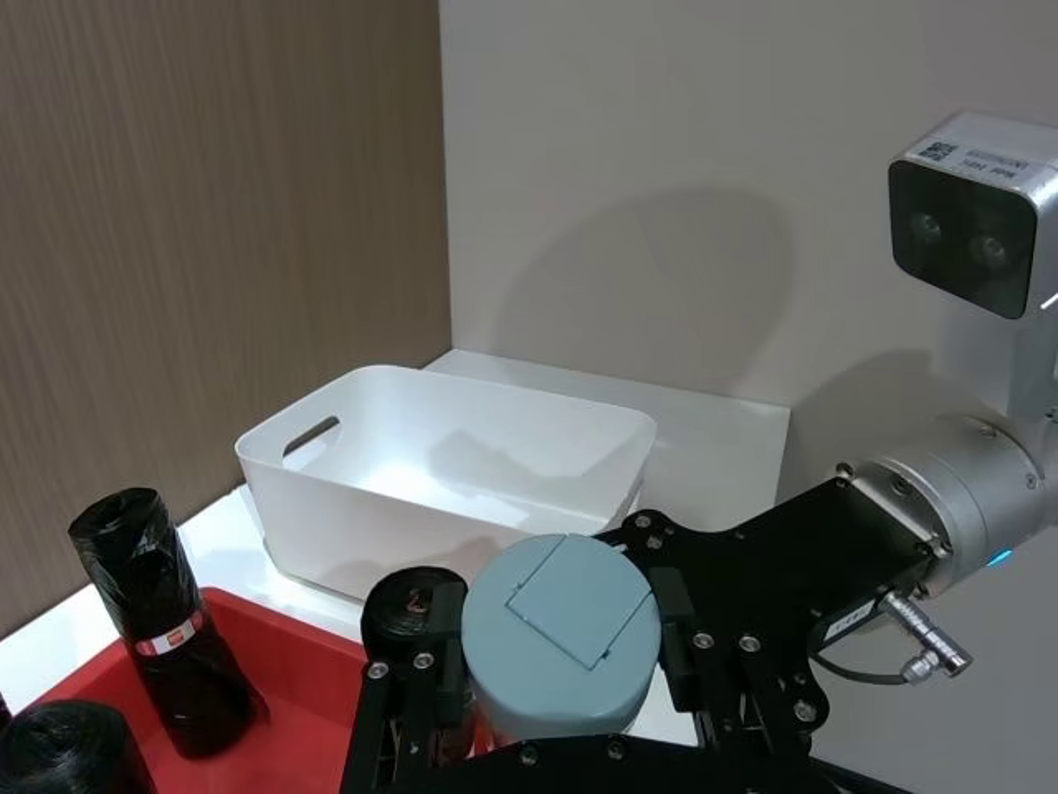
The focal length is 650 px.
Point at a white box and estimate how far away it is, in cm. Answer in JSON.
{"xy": [399, 467], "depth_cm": 65.7}
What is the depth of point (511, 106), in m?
0.808
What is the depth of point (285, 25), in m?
0.593
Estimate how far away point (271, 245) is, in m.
0.627
